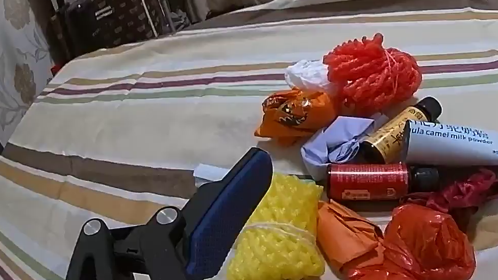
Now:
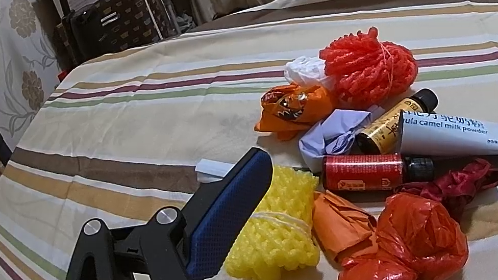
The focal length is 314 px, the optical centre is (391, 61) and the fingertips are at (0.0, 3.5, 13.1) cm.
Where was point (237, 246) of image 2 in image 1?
[241, 257]
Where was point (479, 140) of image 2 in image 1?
[485, 150]
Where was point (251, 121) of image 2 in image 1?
[250, 124]
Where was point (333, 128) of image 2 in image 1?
[336, 135]
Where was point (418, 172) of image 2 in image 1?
[423, 182]
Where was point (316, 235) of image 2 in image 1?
[320, 245]
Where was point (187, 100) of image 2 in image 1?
[183, 101]
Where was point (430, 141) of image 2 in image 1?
[436, 151]
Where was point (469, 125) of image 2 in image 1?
[474, 135]
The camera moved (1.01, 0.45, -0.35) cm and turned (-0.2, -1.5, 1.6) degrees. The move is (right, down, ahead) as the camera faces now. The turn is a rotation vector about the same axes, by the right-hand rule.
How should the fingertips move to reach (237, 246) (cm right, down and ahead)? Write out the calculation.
Same point in image 1: (241, 257)
Lens distortion: large, but it mostly cancels out here
With the camera's turn undone = (241, 257) rotated by (0.2, 1.5, -1.6) degrees = (257, 257)
Shift in x = 257 - 237 = 20 px
Pixels from centre = 257 - 391 = -134 px
Depth = (focal length * move right - pixels from centre * move ahead) / shift = (314 * 1.01 - (-134) * (-0.35)) / 20 = (317.14 - 46.9) / 20 = 270.24 / 20 = 13.5 cm
Right of the camera ~ -8.4 cm
Down from the camera ~ 10.1 cm
Offset = (right, down, depth) - fingertips = (-8.4, 10.1, 13.5) - (0.0, 3.5, 13.1) = (-8.4, 6.6, 0.4) cm
Between the fingers? no
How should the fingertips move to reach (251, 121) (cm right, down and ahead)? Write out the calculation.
Same point in image 1: (250, 124)
Lens distortion: large, but it mostly cancels out here
With the camera's turn undone = (250, 124) rotated by (0.2, 1.5, -1.6) degrees = (262, 126)
Shift in x = 262 - 251 = 11 px
Pixels from centre = 262 - 391 = -129 px
Depth = (focal length * move right - pixels from centre * move ahead) / shift = (314 * 1.01 - (-129) * (-0.35)) / 11 = (317.14 - 45.15) / 11 = 271.99 / 11 = 24.7 cm
Right of the camera ~ -12.0 cm
Down from the camera ~ 5.1 cm
Offset = (right, down, depth) - fingertips = (-12.0, 5.1, 24.7) - (0.0, 3.5, 13.1) = (-12.0, 1.6, 11.6) cm
Between the fingers? no
